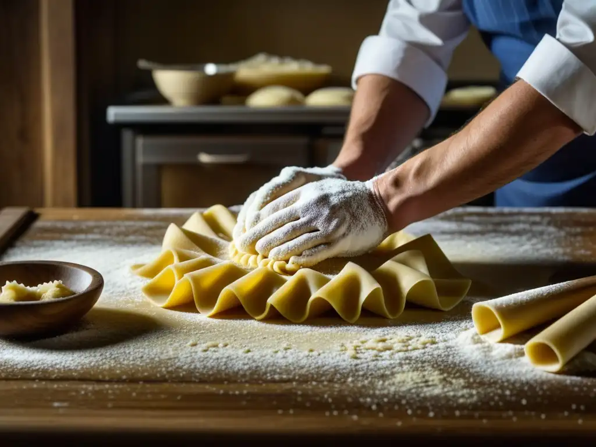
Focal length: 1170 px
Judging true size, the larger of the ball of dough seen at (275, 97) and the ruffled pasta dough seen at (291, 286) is the ruffled pasta dough.
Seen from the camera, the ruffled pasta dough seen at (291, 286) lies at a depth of 5.0 feet.
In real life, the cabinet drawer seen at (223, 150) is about 1.2 feet long.
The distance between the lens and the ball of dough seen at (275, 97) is 8.4 feet.
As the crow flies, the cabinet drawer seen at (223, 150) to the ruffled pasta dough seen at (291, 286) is 3.5 feet.
